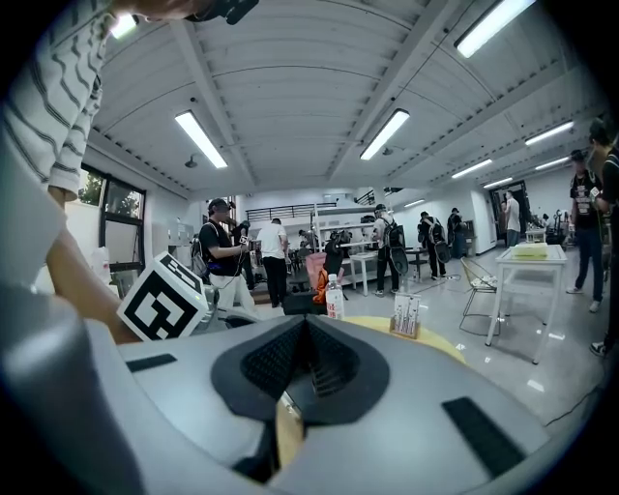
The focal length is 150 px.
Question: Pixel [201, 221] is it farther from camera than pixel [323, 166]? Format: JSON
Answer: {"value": true}

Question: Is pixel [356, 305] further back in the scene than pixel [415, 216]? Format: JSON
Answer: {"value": false}

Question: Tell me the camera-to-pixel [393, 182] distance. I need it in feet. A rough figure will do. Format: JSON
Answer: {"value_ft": 13}

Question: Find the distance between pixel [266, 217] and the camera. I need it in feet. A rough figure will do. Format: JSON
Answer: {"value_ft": 13}

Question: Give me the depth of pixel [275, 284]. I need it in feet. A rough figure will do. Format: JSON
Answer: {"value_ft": 8}

